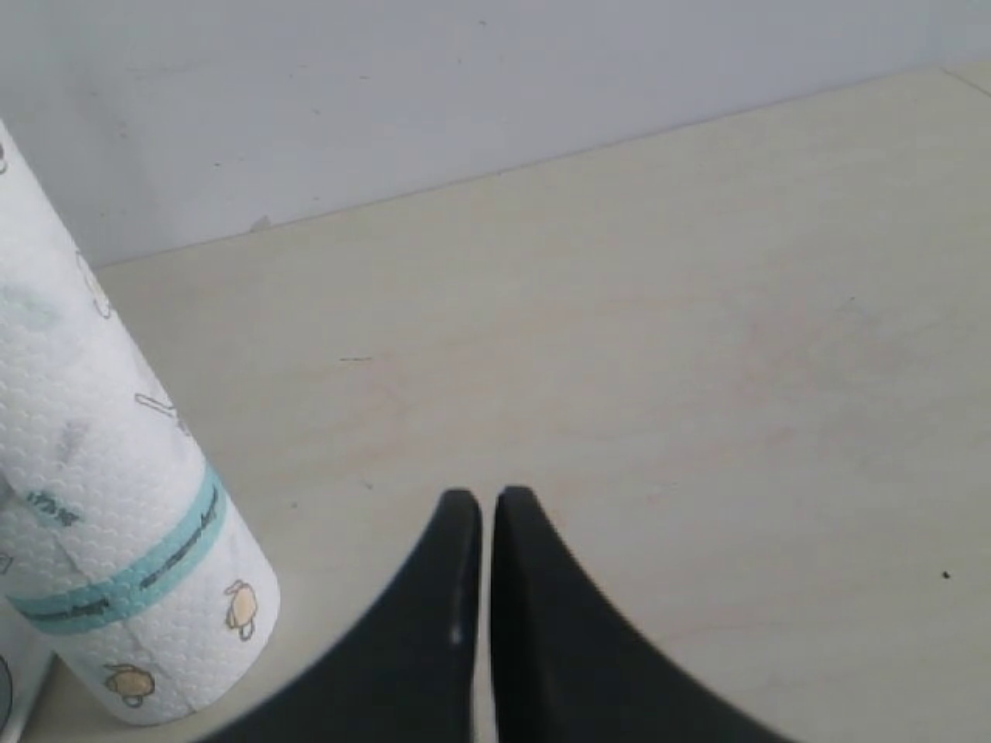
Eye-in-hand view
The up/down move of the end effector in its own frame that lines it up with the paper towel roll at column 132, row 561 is 0.095 metres down.
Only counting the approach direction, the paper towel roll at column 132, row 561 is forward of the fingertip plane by 0.125 metres.
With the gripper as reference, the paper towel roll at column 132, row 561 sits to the left.
